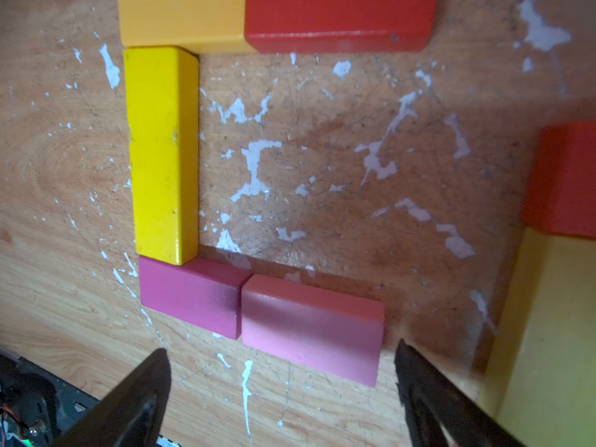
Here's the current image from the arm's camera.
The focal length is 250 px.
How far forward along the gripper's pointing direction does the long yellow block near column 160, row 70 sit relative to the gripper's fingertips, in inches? 2.3
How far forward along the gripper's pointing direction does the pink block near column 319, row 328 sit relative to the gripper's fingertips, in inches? 0.5
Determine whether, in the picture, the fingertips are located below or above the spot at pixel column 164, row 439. above
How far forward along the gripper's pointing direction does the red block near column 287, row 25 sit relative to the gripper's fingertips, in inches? 1.6
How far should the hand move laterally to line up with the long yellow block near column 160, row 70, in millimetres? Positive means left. 53
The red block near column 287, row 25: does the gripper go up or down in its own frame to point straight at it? up
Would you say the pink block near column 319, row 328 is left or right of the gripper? right
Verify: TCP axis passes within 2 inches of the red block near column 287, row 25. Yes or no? no
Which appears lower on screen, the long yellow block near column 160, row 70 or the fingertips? the fingertips
